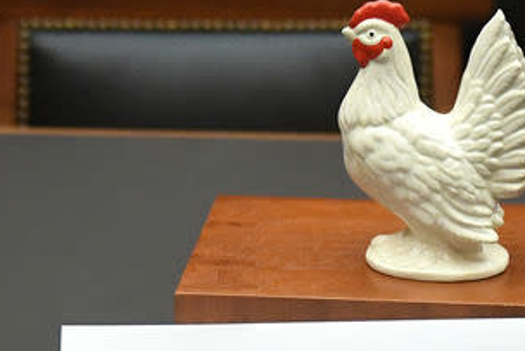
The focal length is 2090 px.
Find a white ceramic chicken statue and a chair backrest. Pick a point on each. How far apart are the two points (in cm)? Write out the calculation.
White ceramic chicken statue: at (436, 149), depth ≈ 125.4 cm
Chair backrest: at (199, 0), depth ≈ 220.6 cm
Gap in the image plane ≈ 24.9 cm
Depth gap = 220.6 − 125.4 = 95.2 cm
Total distance = √(gap in the image plane² + depth gap²) = √(24.9² + 95.2²) = 98.4 cm
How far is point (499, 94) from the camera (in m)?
1.252
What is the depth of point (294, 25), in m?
2.207
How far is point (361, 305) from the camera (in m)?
1.241
